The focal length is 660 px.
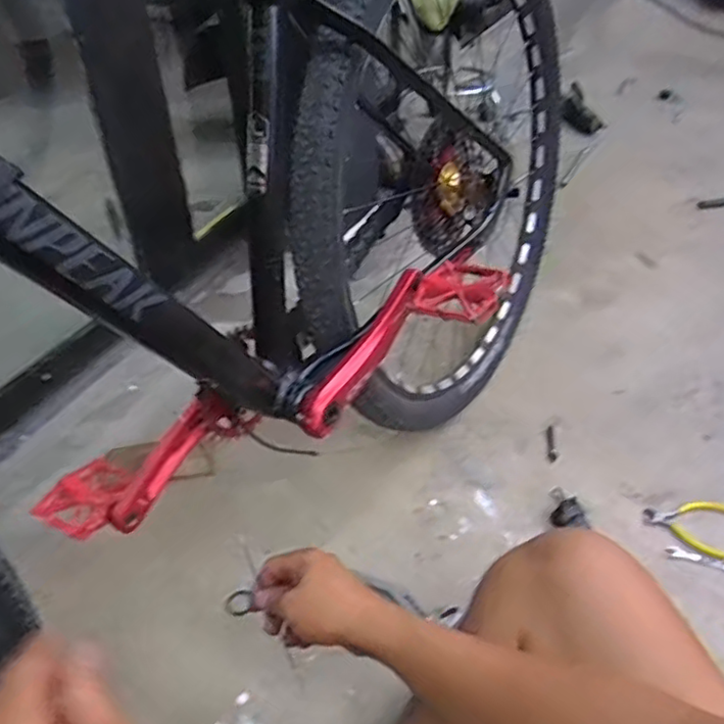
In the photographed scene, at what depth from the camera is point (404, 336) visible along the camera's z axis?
3.798 ft

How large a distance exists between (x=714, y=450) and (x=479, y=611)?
0.632 m

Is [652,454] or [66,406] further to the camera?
[66,406]

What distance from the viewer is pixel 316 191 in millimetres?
667

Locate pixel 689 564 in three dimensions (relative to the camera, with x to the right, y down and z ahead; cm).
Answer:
(43.5, 26.8, 88.1)

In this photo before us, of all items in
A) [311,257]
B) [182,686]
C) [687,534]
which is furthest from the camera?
[687,534]

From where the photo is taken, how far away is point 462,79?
2080 millimetres

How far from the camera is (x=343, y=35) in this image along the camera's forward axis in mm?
634

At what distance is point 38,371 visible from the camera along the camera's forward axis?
1.111 metres

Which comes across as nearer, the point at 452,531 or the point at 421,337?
the point at 452,531

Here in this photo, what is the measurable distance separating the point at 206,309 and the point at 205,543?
0.635 metres

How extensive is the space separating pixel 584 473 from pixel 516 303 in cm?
37.0

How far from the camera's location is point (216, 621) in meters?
0.845

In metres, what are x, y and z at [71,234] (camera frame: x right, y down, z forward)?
(-0.195, -0.086, 0.448)

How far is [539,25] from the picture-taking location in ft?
3.466

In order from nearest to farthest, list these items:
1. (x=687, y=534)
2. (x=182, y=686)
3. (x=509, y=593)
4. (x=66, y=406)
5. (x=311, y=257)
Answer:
(x=509, y=593)
(x=311, y=257)
(x=182, y=686)
(x=687, y=534)
(x=66, y=406)

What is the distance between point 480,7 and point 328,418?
1.507m

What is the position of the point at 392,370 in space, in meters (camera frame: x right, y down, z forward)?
(0.055, 0.015, 1.196)

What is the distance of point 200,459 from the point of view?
3.338 ft

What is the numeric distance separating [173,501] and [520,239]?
73.6 centimetres

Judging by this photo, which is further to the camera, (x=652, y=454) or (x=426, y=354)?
(x=426, y=354)

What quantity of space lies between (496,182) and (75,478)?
0.629m

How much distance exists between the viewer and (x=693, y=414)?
110.2cm
